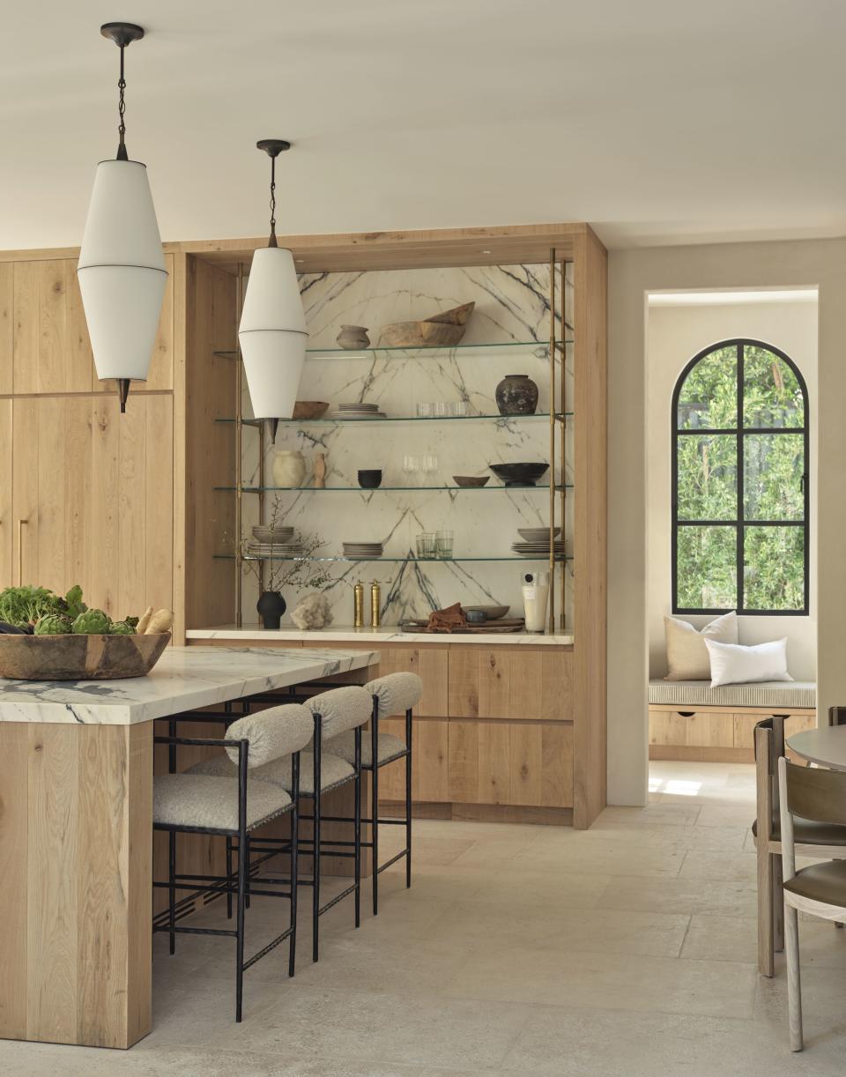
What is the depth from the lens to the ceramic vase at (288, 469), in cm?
603.9
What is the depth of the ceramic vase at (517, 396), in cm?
573.8
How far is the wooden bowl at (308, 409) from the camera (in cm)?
599.2
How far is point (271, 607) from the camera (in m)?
5.883
